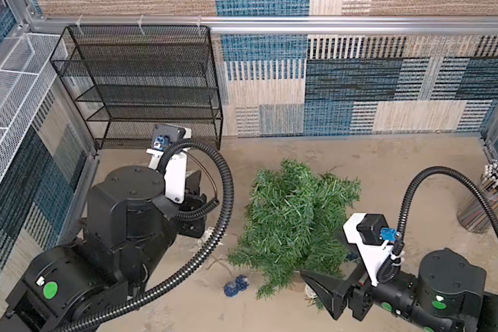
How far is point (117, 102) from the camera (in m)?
1.162
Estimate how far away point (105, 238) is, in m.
0.389
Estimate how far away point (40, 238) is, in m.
1.012
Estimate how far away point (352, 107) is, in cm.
120.3
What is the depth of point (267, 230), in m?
0.681
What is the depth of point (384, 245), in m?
0.514
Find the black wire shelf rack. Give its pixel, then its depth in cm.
(133, 86), 113.1 cm
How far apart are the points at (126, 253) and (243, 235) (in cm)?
33.2
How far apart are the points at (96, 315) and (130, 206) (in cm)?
10.6
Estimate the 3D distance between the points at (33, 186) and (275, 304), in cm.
62.9
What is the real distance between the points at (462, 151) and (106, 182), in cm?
108.6
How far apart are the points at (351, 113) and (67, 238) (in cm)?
94.2
